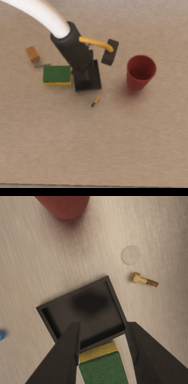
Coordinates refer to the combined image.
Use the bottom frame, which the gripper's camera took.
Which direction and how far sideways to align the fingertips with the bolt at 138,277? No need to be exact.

5 cm to the right

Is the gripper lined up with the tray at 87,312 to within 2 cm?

no

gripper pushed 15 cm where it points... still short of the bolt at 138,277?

no

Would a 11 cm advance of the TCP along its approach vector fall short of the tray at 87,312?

no

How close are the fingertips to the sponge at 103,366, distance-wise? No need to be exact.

8 cm

